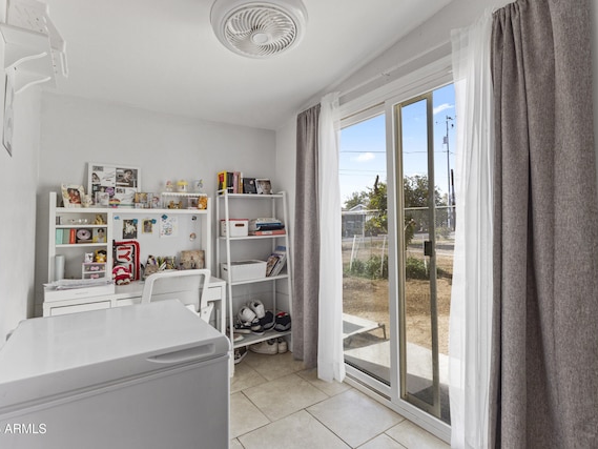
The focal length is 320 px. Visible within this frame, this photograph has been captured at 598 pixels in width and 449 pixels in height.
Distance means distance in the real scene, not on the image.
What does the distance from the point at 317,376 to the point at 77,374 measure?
2.15 metres

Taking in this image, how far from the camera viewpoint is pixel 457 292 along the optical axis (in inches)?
61.5

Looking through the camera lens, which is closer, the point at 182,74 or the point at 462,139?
the point at 462,139

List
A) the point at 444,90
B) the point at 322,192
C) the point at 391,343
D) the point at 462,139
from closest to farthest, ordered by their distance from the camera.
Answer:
1. the point at 462,139
2. the point at 444,90
3. the point at 391,343
4. the point at 322,192

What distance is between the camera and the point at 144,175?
2.93 meters

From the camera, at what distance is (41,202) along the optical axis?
2517mm

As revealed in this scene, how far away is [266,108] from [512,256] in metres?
2.39

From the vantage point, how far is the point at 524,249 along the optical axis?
4.09ft

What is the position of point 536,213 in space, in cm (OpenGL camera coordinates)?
(93, 4, -123)

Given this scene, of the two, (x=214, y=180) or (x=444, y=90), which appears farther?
(x=214, y=180)

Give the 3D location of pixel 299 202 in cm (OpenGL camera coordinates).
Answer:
(0, 20, -294)

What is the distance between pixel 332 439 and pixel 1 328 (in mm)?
1710

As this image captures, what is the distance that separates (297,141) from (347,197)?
773 millimetres

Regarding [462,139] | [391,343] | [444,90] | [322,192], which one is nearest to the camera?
[462,139]

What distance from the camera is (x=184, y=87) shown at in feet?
8.22

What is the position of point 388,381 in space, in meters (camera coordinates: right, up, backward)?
(0.64, -1.13, -2.30)

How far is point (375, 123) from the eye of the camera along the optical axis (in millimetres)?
2346

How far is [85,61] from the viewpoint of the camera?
6.95ft

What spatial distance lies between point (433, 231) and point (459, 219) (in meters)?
0.34

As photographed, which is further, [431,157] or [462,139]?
[431,157]

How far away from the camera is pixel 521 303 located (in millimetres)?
1239

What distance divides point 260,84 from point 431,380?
238 centimetres

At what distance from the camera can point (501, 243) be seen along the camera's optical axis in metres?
1.33
